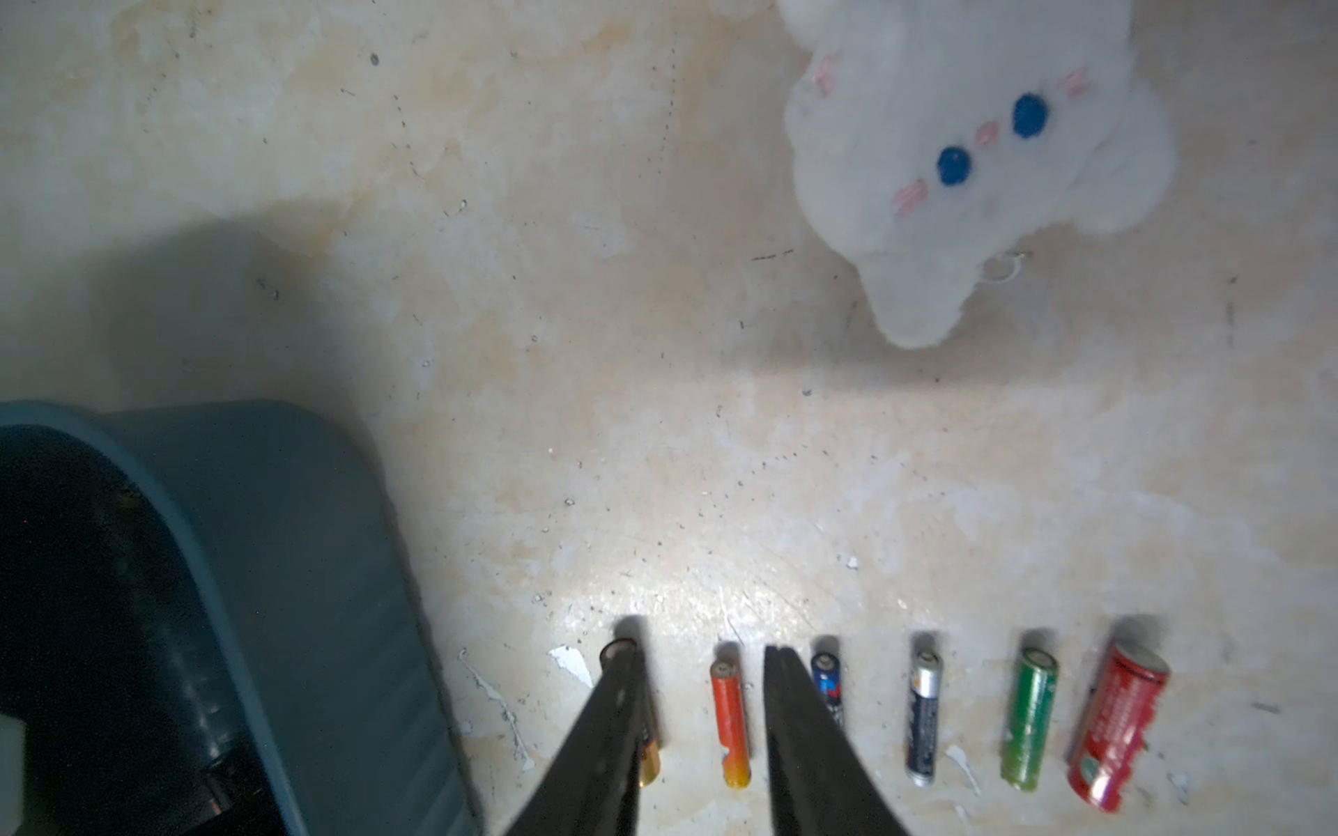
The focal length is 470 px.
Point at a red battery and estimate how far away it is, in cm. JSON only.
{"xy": [1136, 674], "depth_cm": 13.6}
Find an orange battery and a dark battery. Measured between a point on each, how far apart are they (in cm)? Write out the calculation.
Orange battery: pixel (727, 689), depth ≈ 16.3 cm
Dark battery: pixel (927, 671), depth ≈ 14.9 cm
Gap in the image plane ≈ 6.3 cm
Depth gap = 16.3 - 14.9 = 1.4 cm
Distance = √(gap in the image plane² + depth gap²) = √(6.3² + 1.4²) = 6.5 cm
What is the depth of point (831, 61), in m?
0.101
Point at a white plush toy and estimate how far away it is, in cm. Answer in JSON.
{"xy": [973, 120], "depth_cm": 9.5}
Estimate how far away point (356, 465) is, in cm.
17.6
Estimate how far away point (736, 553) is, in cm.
16.3
